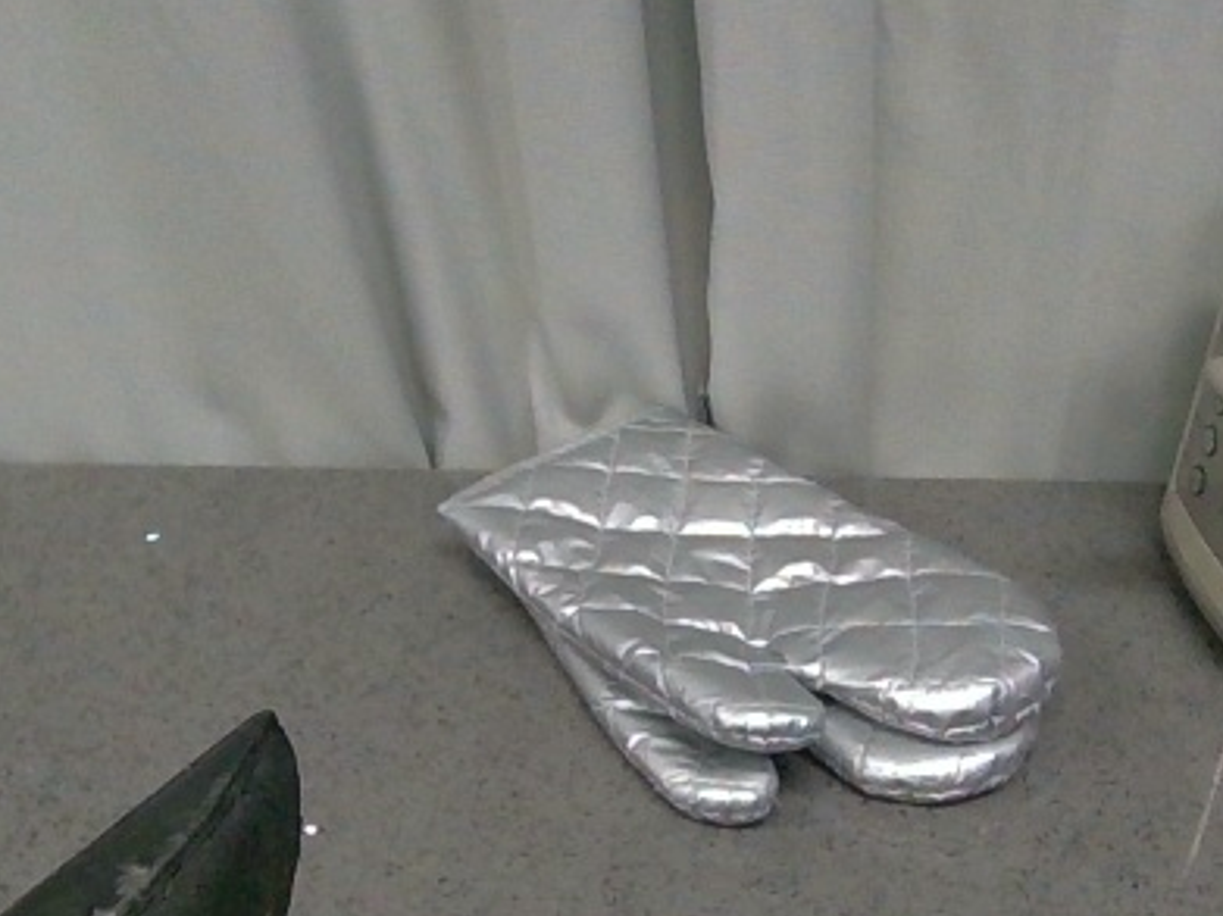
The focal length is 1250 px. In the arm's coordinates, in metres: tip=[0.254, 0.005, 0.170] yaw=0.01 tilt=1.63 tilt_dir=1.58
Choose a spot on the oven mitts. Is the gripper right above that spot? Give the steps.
Oven mitts: pixel (752, 604)
Going straight down, the gripper lands: below the picture
Offset right in the picture: about 0.027 m
Offset up in the picture: about 0.387 m
Picture right, in the arm's axes = (cos(yaw), sin(yaw)) = (cos(0.01), sin(0.01)) = (1.000, 0.010)
Picture up, in the arm's axes = (-sin(yaw), cos(yaw)) = (-0.010, 1.000)
Move = offset right * picture right + offset up * picture up = 0.027 * (1.000, 0.010) + 0.387 * (-0.010, 1.000) = (0.023, 0.387) m
Target = tip + move = (0.254, 0.005) + (0.023, 0.387) = (0.277, 0.392) m
Length of the move = sqrt(0.023^2 + 0.387^2) = 0.388 m
Lined up (within 0.02 m)? 0.388 >= 0.02, so no
